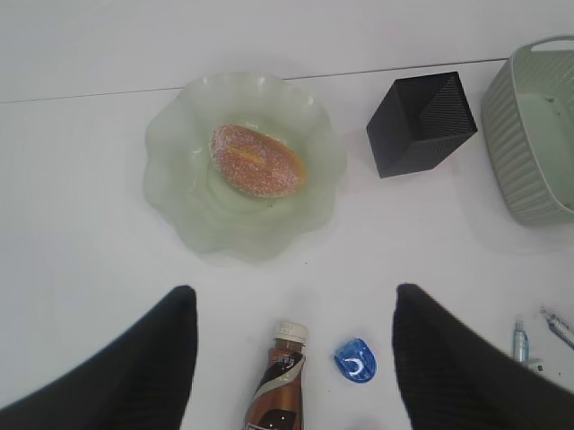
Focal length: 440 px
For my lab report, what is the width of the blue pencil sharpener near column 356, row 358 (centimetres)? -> 3.8 centimetres
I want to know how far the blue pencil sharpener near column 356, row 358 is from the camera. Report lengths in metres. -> 0.458 metres
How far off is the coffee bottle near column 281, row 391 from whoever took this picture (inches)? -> 16.3 inches
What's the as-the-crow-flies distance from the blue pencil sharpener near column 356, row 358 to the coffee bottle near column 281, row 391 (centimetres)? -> 9.0 centimetres
